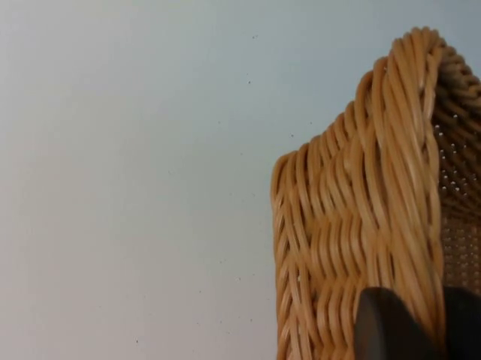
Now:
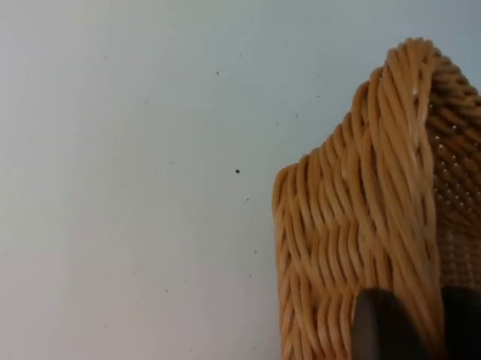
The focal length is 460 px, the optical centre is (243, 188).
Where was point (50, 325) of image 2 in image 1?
[167, 295]
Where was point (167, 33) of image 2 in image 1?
[258, 110]
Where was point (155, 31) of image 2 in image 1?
[250, 108]
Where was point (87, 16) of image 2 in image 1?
[208, 98]
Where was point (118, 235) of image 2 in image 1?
[212, 245]
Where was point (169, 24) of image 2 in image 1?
[260, 103]
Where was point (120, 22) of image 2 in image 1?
[228, 102]
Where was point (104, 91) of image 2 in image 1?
[213, 148]
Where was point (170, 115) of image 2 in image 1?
[254, 167]
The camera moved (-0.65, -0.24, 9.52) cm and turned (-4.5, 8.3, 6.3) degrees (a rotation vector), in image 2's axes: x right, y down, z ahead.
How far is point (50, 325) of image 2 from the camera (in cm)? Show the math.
Match in image 1: (167, 295)
Lens distortion: small
Corrected for the turn = (167, 295) rotated by (4.5, -8.3, -6.3) degrees = (109, 272)
Shift in x = 109 - 50 = 59 px
Pixels from centre = 109 - 243 = -134 px
Depth = (focal length * move right - pixels from centre * move ahead) / shift = (460 * (-0.65) - (-134) * 9.52) / 59 = (-299 - (-1275.68)) / 59 = 976.68 / 59 = 16.6 cm
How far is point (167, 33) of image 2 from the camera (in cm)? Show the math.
Match in image 1: (258, 110)
Lens distortion: small
Corrected for the turn = (258, 110) rotated by (4.5, -8.3, -6.3) degrees = (180, 74)
Shift in y = 74 - 33 = 41 px
Pixels from centre = 74 - 188 = -114 px
Depth = (focal length * move down - pixels from centre * move ahead) / shift = (460 * (-0.24) - (-114) * 9.52) / 41 = (-110.4 - (-1085.28)) / 41 = 974.88 / 41 = 23.8 cm
